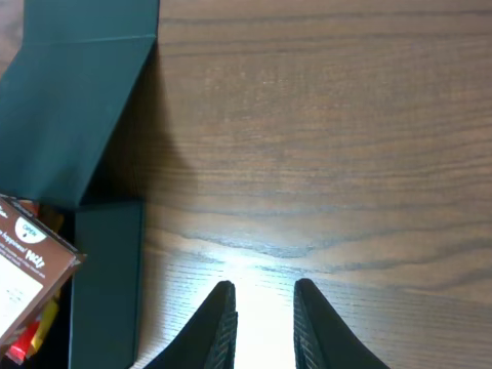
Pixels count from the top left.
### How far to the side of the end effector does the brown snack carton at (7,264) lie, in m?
0.183 meters to the left.

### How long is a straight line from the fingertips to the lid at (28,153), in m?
0.313 meters.

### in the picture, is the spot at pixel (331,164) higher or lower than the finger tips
Higher.

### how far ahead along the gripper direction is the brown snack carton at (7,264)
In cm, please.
11.8 centimeters.

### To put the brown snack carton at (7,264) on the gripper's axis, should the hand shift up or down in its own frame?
Down.

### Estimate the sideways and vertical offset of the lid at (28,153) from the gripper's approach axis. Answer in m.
0.220 meters to the left, then 0.033 meters down.

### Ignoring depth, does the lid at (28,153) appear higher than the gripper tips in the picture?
Yes.

